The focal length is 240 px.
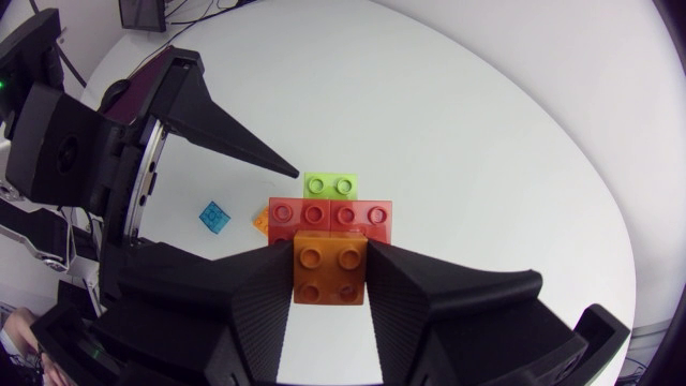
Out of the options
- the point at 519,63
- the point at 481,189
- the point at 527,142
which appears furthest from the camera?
the point at 519,63

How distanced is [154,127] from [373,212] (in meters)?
0.127

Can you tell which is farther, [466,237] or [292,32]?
[292,32]

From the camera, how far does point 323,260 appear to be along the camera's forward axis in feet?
0.331

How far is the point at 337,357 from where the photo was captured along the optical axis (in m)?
0.238

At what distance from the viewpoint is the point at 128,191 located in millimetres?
96

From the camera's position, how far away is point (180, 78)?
4.29 inches

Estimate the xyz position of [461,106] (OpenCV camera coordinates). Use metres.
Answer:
(0.236, -0.137, 0.393)

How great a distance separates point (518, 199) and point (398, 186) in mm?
212

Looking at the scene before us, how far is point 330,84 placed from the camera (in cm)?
41.9

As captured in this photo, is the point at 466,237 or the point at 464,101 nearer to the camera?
the point at 466,237

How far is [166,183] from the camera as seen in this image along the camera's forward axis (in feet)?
1.131

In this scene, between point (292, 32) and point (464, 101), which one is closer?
point (464, 101)

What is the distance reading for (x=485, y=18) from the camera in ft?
1.280

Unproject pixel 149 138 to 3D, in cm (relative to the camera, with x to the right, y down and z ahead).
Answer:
(-10.0, -2.3, 10.4)

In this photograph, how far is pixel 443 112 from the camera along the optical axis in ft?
1.271

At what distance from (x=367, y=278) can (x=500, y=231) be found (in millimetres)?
306

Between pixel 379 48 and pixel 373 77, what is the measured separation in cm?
10.5

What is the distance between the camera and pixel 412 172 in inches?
13.36

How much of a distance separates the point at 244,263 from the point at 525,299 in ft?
0.242

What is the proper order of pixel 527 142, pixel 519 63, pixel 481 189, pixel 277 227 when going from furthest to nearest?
pixel 519 63 > pixel 527 142 > pixel 481 189 > pixel 277 227

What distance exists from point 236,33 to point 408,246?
638mm

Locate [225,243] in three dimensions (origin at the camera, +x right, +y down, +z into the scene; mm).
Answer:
(-147, 86, 302)
